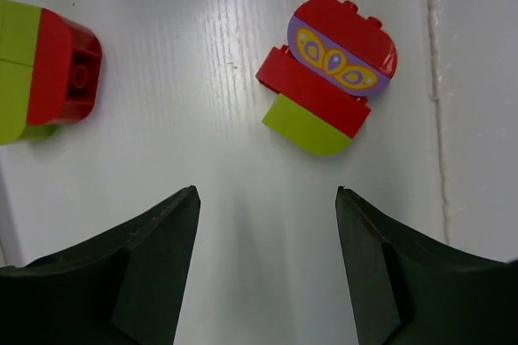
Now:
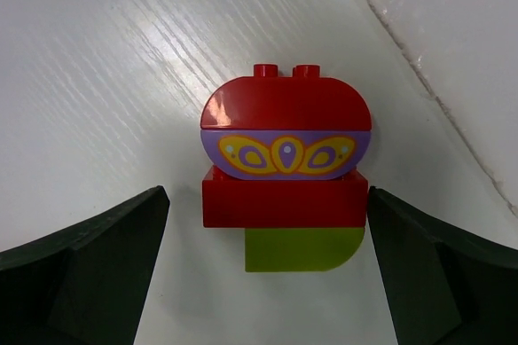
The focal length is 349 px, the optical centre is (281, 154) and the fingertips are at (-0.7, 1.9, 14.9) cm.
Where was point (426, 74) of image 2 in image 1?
[439, 78]
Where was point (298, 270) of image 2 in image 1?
[295, 142]
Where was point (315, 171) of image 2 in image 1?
[344, 83]
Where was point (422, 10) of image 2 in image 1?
[458, 38]
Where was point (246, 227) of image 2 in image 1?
[282, 93]
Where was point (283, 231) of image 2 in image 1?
[301, 110]
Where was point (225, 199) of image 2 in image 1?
[279, 66]
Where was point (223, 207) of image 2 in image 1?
[275, 71]
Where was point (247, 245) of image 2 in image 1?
[274, 105]
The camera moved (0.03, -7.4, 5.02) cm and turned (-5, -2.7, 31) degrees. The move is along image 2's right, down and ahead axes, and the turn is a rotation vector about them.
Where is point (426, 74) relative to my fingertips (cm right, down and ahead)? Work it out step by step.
In image 1: (439, 78)
Lens distortion: small
With the camera's turn undone = (439, 78) rotated by (5, 2.7, -31) degrees = (390, -35)
Disparity in y = -35 − 74 = -109 px
Pixels from centre = -35 − 154 = -189 px
Depth = (focal length × move down − pixels from centre × move ahead) / disparity = (349 × (-7.4) − (-189) × 5.02) / (-109) = (-2582.6 − (-948.78)) / (-109) = -1633.82 / (-109) = 15.0 cm
Right of the camera = (x − centre x) × depth / focal length = (426 − 281) × 15.0 / 349 = 6.2 cm
Down from the camera = (y − centre y) × depth / focal length = (74 − 154) × 15.0 / 349 = -3.4 cm
Offset = (right, down, depth) − fingertips = (6.2, -3.4, 15.0) − (-0.7, 1.9, 14.9) = (6.9, -5.3, 0.1) cm
Would closing now pinch that exact spot? no
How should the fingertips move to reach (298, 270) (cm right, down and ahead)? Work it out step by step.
In image 1: (295, 142)
Lens distortion: small
With the camera's turn undone = (295, 142) rotated by (5, 2.7, -31) degrees = (295, 103)
Disparity in y = 103 − 270 = -167 px
Pixels from centre = 103 − 154 = -51 px
Depth = (focal length × move down − pixels from centre × move ahead) / disparity = (349 × (-7.4) − (-51) × 5.02) / (-167) = (-2582.6 − (-256.02)) / (-167) = -2326.58 / (-167) = 13.9 cm
Right of the camera = (x − centre x) × depth / focal length = (298 − 281) × 13.9 / 349 = 0.7 cm
Down from the camera = (y − centre y) × depth / focal length = (270 − 154) × 13.9 / 349 = 4.6 cm
Offset = (right, down, depth) − fingertips = (0.7, 4.6, 13.9) − (-0.7, 1.9, 14.9) = (1.4, 2.7, -1.0) cm
Would closing now pinch that exact spot? maybe
